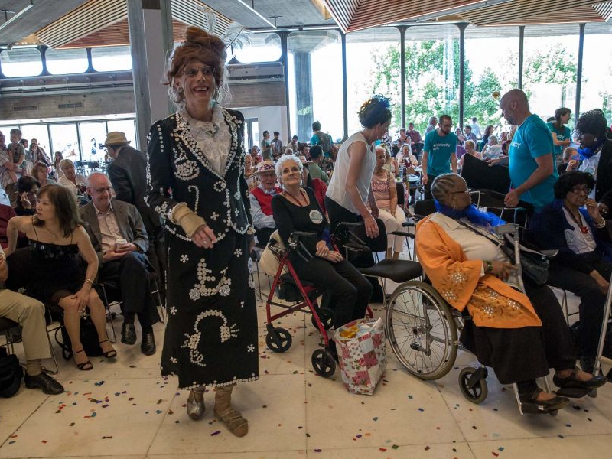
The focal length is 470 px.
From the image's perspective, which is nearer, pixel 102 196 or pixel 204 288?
pixel 204 288

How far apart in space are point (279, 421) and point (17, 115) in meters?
17.4

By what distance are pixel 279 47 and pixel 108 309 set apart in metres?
12.3

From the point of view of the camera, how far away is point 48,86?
15.7 metres

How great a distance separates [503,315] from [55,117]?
56.6 ft

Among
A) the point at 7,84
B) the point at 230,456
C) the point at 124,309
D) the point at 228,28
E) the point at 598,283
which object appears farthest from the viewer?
the point at 7,84

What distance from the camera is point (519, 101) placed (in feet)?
10.3

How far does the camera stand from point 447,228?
98.8 inches

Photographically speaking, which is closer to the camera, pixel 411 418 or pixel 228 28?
pixel 411 418

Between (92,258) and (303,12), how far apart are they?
34.7 feet

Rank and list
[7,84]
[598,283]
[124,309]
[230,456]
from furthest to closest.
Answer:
[7,84]
[124,309]
[598,283]
[230,456]

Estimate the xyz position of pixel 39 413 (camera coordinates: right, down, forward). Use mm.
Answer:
(-1418, 979, 2536)

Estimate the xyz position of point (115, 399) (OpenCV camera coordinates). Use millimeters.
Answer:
(-1053, 943, 2630)

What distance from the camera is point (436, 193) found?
8.46ft

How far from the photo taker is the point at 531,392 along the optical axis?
2149 mm

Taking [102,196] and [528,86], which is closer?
[102,196]

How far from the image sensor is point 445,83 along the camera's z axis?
44.9 feet

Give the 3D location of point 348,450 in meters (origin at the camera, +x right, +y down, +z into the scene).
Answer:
(0.19, 0.98, 2.09)

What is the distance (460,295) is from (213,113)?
4.84ft

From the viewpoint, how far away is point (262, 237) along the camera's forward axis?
407 cm

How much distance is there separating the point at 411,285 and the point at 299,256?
29.8 inches

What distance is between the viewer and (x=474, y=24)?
12.2 m

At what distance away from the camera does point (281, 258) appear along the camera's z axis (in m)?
3.07
